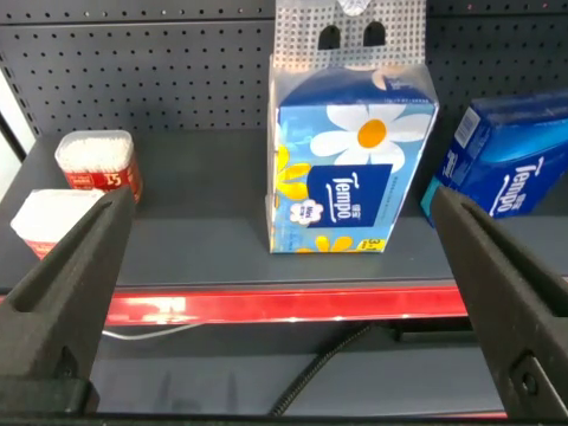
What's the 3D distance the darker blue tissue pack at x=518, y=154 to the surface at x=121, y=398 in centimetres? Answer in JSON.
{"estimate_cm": 71.8}
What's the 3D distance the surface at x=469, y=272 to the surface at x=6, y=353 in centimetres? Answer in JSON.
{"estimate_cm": 10.8}
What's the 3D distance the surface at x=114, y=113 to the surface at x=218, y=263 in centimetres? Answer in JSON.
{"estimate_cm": 30.9}
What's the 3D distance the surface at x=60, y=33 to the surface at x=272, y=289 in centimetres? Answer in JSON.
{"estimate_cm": 42.6}
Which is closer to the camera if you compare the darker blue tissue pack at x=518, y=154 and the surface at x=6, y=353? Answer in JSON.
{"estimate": "surface at x=6, y=353"}
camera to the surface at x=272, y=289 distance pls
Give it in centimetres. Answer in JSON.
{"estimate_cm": 43.2}
